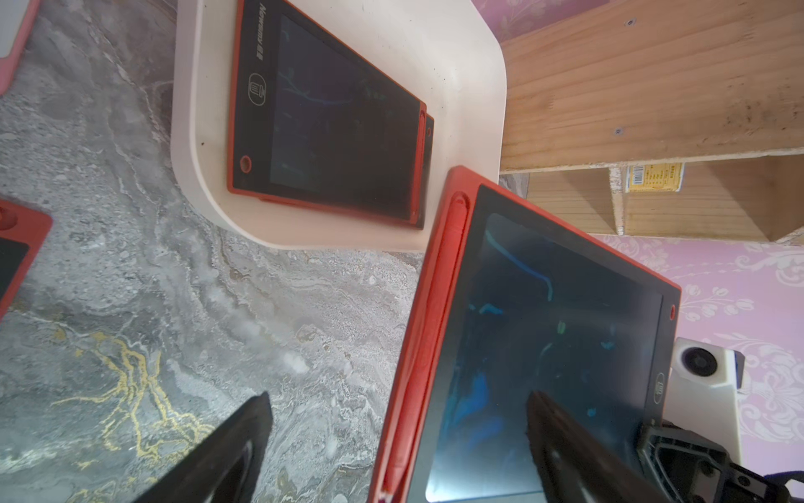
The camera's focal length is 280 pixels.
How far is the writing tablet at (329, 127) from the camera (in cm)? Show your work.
Real span ≈ 14.5 cm
Edges: (320, 209), (339, 40)
Span in pixels = √((339 − 320)² + (209 − 40)²) = 170 px
Distance from the camera = focal length × real span ÷ span in pixels = 280 × 14.5 ÷ 170 = 23.9 cm
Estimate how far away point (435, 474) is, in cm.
11.6
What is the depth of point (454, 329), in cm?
11.7
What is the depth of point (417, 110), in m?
0.35
